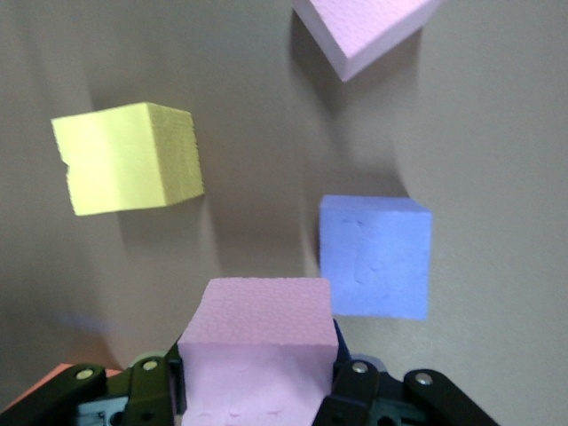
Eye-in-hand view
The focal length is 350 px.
### distance from the pink block seen at (x=258, y=351) to pixel (x=445, y=358)? (Unit: cm)
around 19.4 cm

### how much further back is pixel (x=259, y=18) compared to the yellow block seen at (x=129, y=159)
(Unit: cm)
around 3.1 cm

### i need the depth for the pink block seen at (x=258, y=351)
(Unit: cm)
around 11.9 cm

### how far away is pixel (x=139, y=161) from the camera in this shot
(Unit: cm)
around 19.5 cm

### Give me the range from the camera to pixel (x=445, y=358). (Unit: cm)
around 25.3 cm

